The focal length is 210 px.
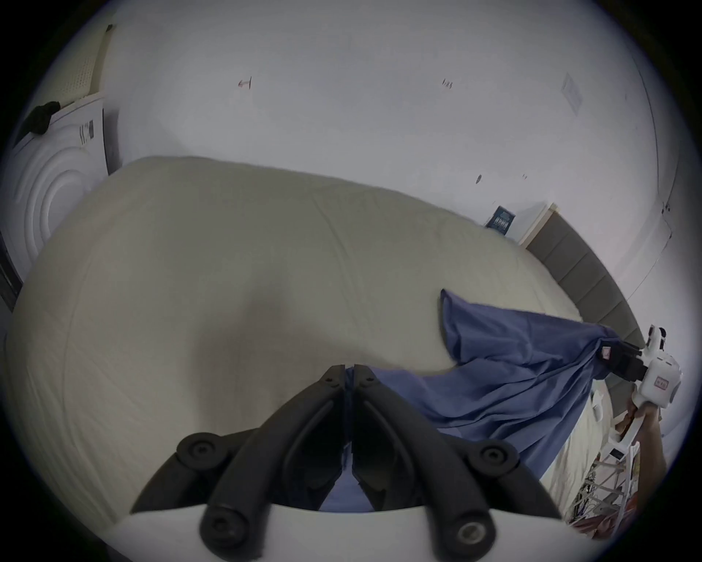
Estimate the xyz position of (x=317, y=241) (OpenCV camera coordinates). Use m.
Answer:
(-0.062, -0.073, 0.371)

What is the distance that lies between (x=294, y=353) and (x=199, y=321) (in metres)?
0.125

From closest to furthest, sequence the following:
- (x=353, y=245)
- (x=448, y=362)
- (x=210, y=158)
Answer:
(x=448, y=362) → (x=353, y=245) → (x=210, y=158)

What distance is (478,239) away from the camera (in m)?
0.672

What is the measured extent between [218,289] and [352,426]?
0.248m

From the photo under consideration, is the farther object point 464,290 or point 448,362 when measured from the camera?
point 464,290

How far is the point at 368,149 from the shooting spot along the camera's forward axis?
2.067 ft

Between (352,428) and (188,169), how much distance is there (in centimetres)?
71.2

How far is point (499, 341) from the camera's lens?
290 millimetres

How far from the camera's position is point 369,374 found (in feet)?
0.311

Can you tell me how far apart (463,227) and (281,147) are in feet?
2.354

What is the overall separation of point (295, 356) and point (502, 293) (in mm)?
545

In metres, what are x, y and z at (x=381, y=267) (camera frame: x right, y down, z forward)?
(0.056, -0.026, 0.378)

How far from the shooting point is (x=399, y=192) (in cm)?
71.4

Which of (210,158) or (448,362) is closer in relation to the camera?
(448,362)

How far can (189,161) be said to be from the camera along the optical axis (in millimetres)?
460

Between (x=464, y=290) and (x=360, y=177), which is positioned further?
(x=360, y=177)

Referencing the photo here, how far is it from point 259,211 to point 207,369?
12.47 inches

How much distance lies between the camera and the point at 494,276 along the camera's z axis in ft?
1.707

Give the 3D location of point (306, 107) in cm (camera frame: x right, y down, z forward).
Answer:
(-14.5, -55.8, 50.0)

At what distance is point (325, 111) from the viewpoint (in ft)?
1.703

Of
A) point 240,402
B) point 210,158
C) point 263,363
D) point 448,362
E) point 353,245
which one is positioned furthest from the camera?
point 210,158

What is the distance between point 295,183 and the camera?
51.8 cm
